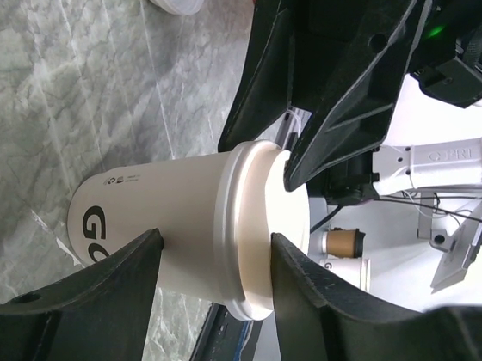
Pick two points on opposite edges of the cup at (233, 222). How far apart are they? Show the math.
Real size ≈ 12.4 cm
Edges: (101, 173), (306, 249)
Apparent size = √((306 − 101)² + (249 − 173)²) = 219 px
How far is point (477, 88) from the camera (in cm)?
24.6
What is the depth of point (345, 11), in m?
0.177
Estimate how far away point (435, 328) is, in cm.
3.6
